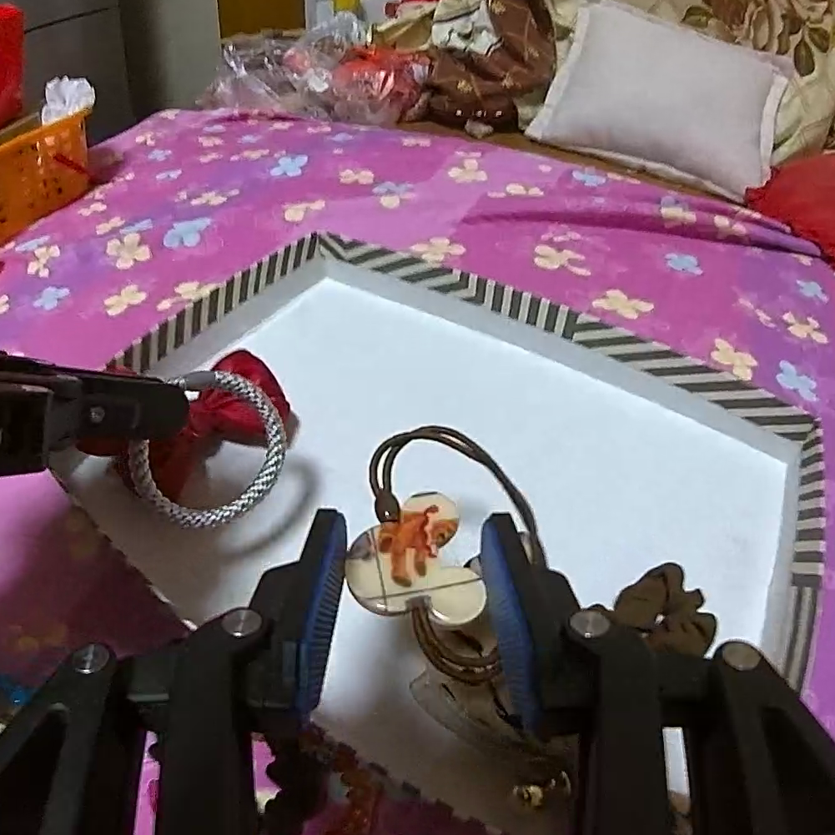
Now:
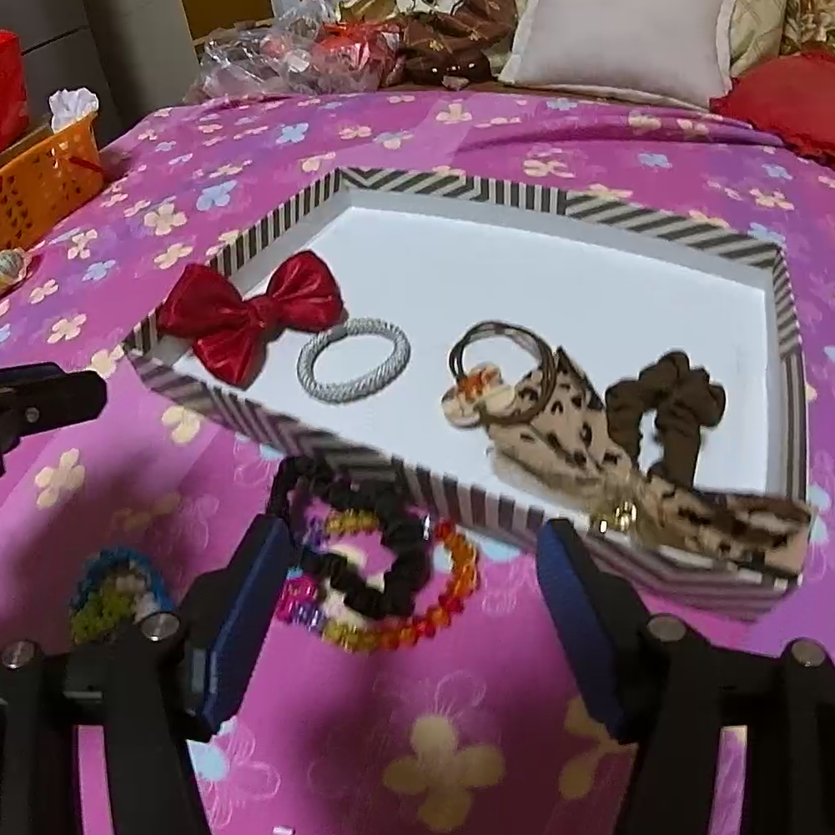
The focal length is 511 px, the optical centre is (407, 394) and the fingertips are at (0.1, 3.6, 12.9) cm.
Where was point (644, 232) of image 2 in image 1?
[661, 377]
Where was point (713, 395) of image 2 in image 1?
[701, 629]
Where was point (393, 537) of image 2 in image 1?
[282, 765]
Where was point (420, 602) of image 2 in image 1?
[308, 830]
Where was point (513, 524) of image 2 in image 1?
[419, 795]
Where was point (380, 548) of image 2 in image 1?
[265, 777]
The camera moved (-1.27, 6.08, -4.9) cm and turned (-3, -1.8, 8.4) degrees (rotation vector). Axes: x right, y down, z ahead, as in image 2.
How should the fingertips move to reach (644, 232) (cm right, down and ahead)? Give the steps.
In image 1: (661, 377)
Lens distortion: too large to triangulate
Estimated depth: about 28.5 cm
Right of the camera: about 14.9 cm
Down from the camera: about -10.2 cm
From the fingertips = (right, down, depth) - fingertips = (14.9, -10.2, 28.5) - (0.1, 3.6, 12.9) = (14.8, -13.8, 15.6) cm
Would closing now pinch that exact spot? no
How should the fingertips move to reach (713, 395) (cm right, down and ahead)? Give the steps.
In image 1: (701, 629)
Lens distortion: too large to triangulate
Estimated depth: about 19.5 cm
Right of the camera: about 13.4 cm
Down from the camera: about 0.0 cm
From the fingertips = (right, down, depth) - fingertips = (13.4, 0.0, 19.5) - (0.1, 3.6, 12.9) = (13.3, -3.6, 6.6) cm
Would closing now pinch that exact spot? no
